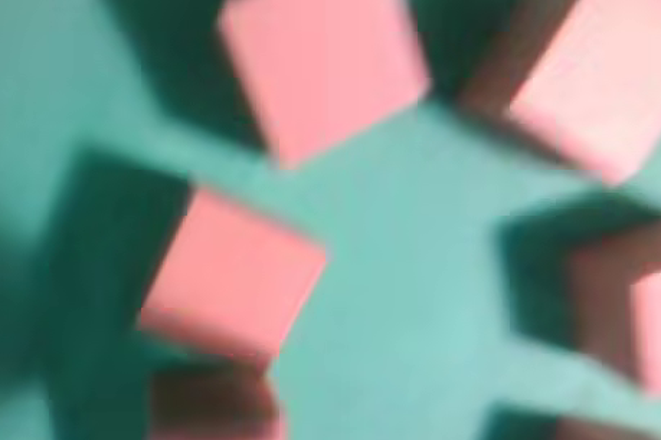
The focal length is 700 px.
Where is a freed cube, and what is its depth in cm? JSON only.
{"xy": [238, 273], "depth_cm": 13.7}
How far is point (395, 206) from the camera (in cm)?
16.8
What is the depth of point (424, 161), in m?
0.166
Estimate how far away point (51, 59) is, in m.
0.150
